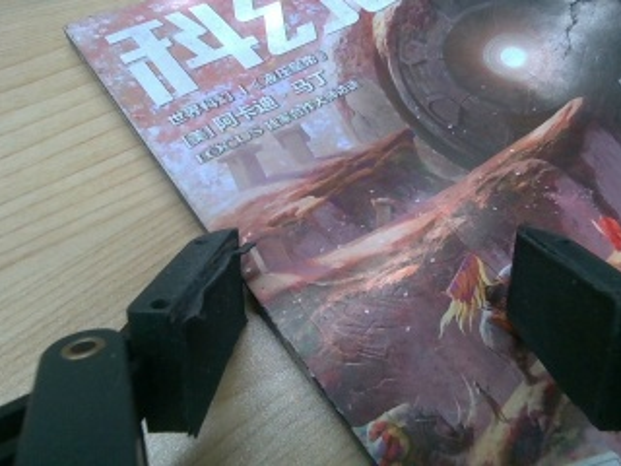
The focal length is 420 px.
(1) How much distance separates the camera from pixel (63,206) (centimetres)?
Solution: In this image, the depth of pixel (63,206) is roughly 12.5 centimetres.
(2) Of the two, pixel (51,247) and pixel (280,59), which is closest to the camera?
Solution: Depth-wise, of pixel (51,247) and pixel (280,59), the nearer is pixel (51,247).
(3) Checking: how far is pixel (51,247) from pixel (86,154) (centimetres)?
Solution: The vector from pixel (51,247) to pixel (86,154) has a length of 3.3 centimetres.
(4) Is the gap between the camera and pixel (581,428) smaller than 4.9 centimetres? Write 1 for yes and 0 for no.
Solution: 0
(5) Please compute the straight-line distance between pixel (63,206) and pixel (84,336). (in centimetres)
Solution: Going straight from pixel (63,206) to pixel (84,336) covers 7.5 centimetres.
